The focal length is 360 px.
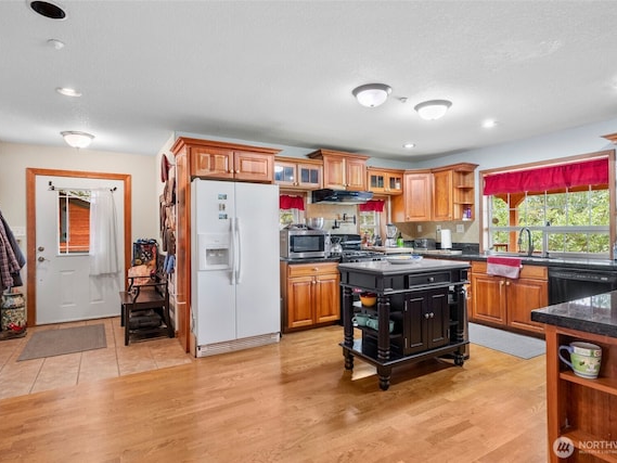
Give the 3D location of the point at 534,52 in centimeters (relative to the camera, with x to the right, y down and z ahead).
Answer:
(154, -123, 247)

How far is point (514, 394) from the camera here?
2.74 m

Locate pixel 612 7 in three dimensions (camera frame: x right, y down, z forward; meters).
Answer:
(1.65, -1.22, 1.96)

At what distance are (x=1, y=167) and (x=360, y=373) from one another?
518 cm

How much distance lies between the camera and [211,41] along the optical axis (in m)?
2.25

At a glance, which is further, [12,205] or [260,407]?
[12,205]

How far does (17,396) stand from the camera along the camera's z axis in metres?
2.77

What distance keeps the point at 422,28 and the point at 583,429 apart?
86.1 inches

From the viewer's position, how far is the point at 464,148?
5.42 meters

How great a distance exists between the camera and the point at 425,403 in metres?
2.62

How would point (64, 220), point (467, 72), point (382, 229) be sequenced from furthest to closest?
point (382, 229) > point (64, 220) > point (467, 72)

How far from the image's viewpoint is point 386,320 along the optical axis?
2894 mm

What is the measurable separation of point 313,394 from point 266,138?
3.18 metres

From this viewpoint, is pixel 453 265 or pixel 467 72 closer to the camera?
pixel 467 72

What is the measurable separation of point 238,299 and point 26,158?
366 cm

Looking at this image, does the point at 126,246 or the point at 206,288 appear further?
the point at 126,246

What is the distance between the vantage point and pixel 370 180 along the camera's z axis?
562 cm

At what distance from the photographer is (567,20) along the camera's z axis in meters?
2.08

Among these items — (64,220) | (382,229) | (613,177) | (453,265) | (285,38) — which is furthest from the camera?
(382,229)

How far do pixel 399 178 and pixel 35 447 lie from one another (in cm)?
542

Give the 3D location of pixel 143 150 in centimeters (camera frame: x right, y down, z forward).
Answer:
(-242, -119, 524)

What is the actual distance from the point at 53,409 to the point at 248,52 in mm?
2872

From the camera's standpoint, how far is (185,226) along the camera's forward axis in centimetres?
380
